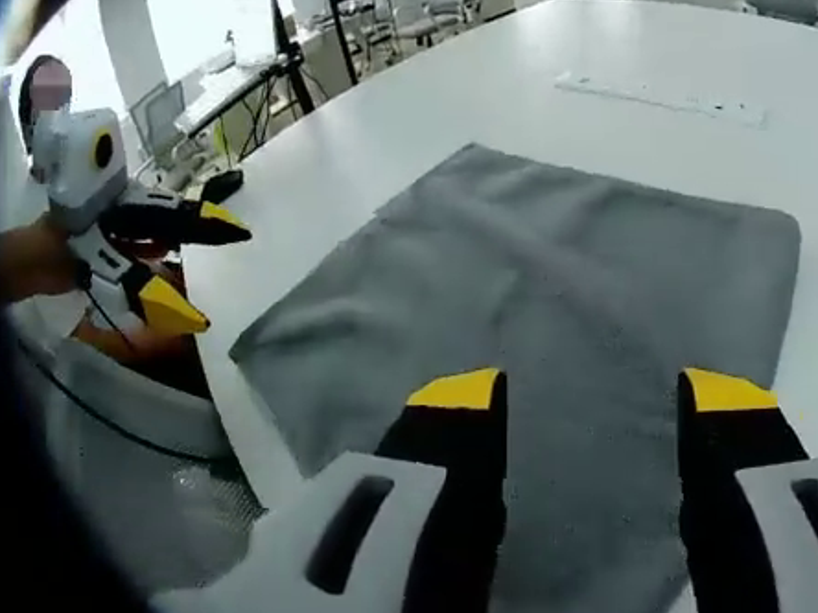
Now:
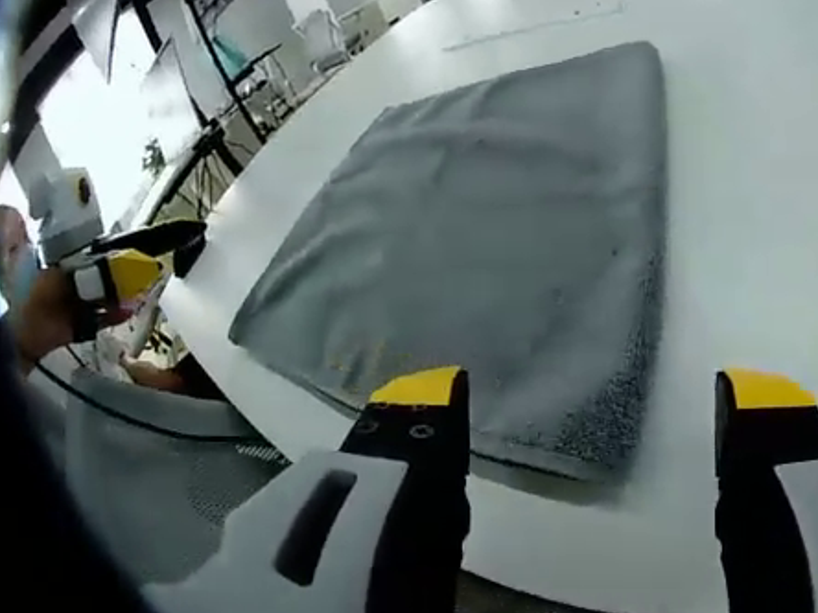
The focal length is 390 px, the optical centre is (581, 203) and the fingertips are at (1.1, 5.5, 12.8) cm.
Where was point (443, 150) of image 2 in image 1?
[517, 270]
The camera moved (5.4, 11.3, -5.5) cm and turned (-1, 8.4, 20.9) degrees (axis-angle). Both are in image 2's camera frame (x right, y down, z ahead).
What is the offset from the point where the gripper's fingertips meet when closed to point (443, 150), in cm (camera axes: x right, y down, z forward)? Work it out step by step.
In image 1: (517, 270)
Lens distortion: small
Without the rotation = (517, 270) rotated by (1, -8.4, -20.9) degrees = (486, 294)
Shift in y = 294 − 150 = 144 px
Pixels from centre = 294 − 203 = 91 px
Depth = (focal length × move down − pixels from centre × move ahead) ÷ shift = (390 × 11.3 − 91 × (-5.5)) ÷ 144 = (4407 − (-500.5)) ÷ 144 = 4907.5 ÷ 144 = 34.1 cm
Right of the camera ≈ -12.8 cm
Down from the camera ≈ -4.9 cm
Offset = (right, down, depth) − fingertips = (-12.8, -4.9, 34.1) − (1.1, 5.5, 12.8) = (-13.9, -10.4, 21.3) cm
Between the fingers? no
